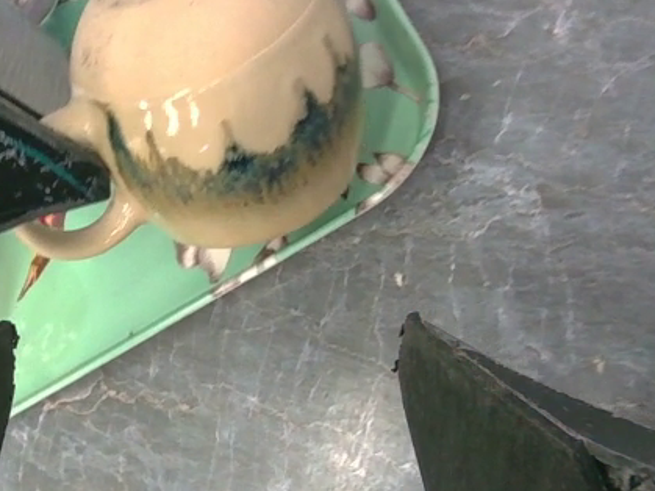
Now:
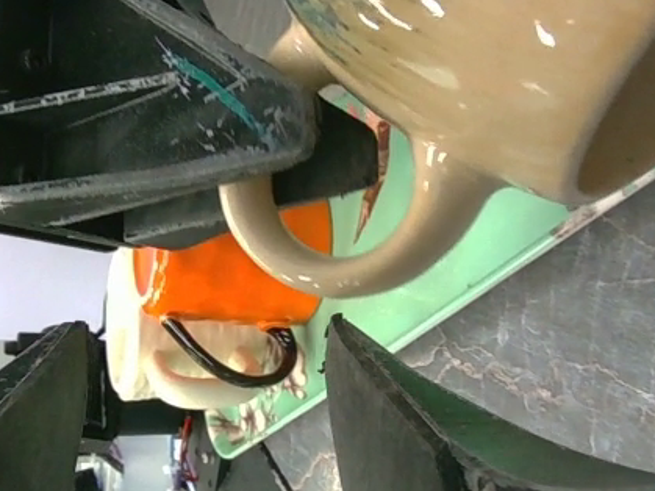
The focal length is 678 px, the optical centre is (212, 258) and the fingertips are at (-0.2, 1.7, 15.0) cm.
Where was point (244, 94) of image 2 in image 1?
[71, 169]
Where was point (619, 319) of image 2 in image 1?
[238, 353]
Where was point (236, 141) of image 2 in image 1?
[69, 195]
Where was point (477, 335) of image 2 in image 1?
[132, 371]
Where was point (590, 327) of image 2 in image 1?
[219, 359]
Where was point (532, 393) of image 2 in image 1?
[174, 408]
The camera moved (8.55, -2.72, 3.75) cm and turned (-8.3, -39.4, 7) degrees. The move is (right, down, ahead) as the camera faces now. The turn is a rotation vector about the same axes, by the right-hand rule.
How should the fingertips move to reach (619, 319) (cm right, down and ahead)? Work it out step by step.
Same point in image 1: (238, 353)
Lens distortion: small
Without the rotation = (238, 353) rotated by (8.3, 39.4, -7) degrees = (820, 224)
Parallax in x = 820 - 619 = 201 px
Pixels from centre = 820 - 212 = 608 px
Depth = (focal length * move right - pixels from centre * move ahead) / parallax = (678 * 8.55 - 608 * 3.75) / 201 = (5796.9 - 2280) / 201 = 3516.9 / 201 = 17.5 cm
Right of the camera = (x - centre x) * depth / focal length = (619 - 212) * 17.5 / 678 = 10.5 cm
Down from the camera = (y - centre y) * depth / focal length = (319 - 258) * 17.5 / 678 = 1.6 cm
Offset = (right, down, depth) - fingertips = (10.5, 1.6, 17.5) - (-0.2, 1.7, 15.0) = (10.7, -0.1, 2.5) cm
Is that point where the fingertips would close? no
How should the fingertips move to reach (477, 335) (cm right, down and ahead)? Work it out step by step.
Same point in image 1: (132, 371)
Lens distortion: small
Without the rotation = (132, 371) rotated by (8.3, 39.4, -7) degrees = (655, 257)
Parallax in x = 655 - 477 = 178 px
Pixels from centre = 655 - 212 = 443 px
Depth = (focal length * move right - pixels from centre * move ahead) / parallax = (678 * 8.55 - 443 * 3.75) / 178 = (5796.9 - 1661.25) / 178 = 4135.65 / 178 = 23.2 cm
Right of the camera = (x - centre x) * depth / focal length = (477 - 212) * 23.2 / 678 = 9.1 cm
Down from the camera = (y - centre y) * depth / focal length = (335 - 258) * 23.2 / 678 = 2.6 cm
Offset = (right, down, depth) - fingertips = (9.1, 2.6, 23.2) - (-0.2, 1.7, 15.0) = (9.3, 0.9, 8.2) cm
Is that point where the fingertips would close? no
